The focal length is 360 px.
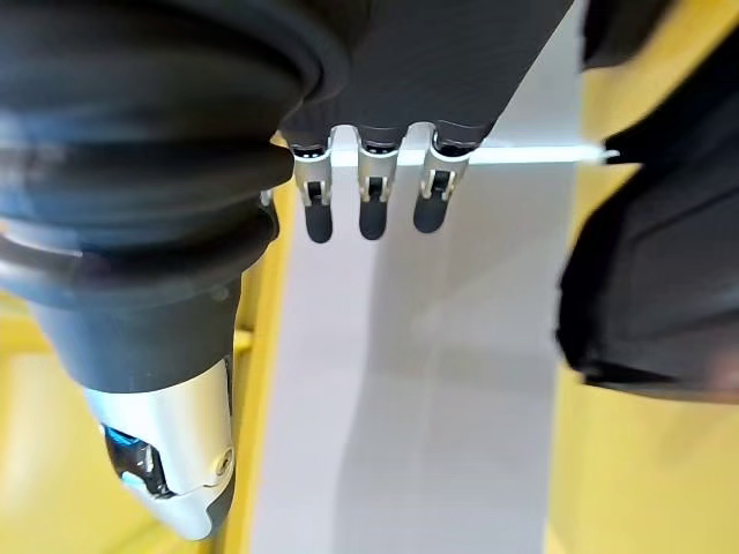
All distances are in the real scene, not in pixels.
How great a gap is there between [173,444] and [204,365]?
0.074 feet

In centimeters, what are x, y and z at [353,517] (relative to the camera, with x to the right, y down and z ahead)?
(0.3, 41.7, 68.4)

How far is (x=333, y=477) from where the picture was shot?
70.5 centimetres

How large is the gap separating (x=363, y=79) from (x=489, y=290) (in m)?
0.588

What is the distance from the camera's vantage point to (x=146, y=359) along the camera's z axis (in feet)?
0.256

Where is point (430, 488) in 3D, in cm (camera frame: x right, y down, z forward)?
(13.7, 34.0, 64.1)

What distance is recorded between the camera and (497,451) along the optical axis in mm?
606

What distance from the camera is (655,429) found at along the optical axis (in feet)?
0.864

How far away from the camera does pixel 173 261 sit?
0.067 m

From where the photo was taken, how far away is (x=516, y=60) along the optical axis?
0.076 m

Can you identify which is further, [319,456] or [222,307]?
[319,456]

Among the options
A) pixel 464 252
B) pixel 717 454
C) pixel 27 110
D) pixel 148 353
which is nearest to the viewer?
pixel 27 110

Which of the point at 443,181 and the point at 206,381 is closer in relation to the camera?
the point at 206,381

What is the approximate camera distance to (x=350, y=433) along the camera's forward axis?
698 mm

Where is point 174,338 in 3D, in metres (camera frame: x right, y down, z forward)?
(-0.038, 0.009, 0.078)

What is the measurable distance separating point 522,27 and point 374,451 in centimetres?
69.9

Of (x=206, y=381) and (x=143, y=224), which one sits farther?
(x=206, y=381)

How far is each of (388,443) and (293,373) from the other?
0.760 ft

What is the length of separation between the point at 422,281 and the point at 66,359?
61.9 cm

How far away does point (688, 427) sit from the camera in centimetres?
23.4

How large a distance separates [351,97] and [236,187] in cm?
4.4

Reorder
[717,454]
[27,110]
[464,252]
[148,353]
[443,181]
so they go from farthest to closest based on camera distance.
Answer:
[464,252], [717,454], [443,181], [148,353], [27,110]

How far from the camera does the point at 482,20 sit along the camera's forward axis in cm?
7.3
